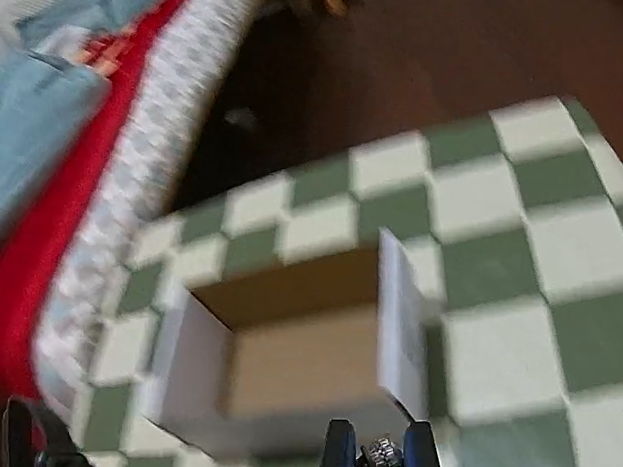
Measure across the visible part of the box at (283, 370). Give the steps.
True size ~ 13.8 cm
Edge pixels: (267, 268), (297, 450)
Size in the image = sqrt((297 - 267)**2 + (450 - 268)**2) = 184 px
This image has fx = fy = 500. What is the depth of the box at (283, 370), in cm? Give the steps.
Distance from the camera = focal length * true size / size in the image = 500 * 13.8 / 184 = 37.5 cm
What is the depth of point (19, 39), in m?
1.775
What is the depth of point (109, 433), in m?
0.416
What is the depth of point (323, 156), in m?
1.288
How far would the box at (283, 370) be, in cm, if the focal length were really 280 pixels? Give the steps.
Distance from the camera = focal length * true size / size in the image = 280 * 13.8 / 184 = 21.0 cm
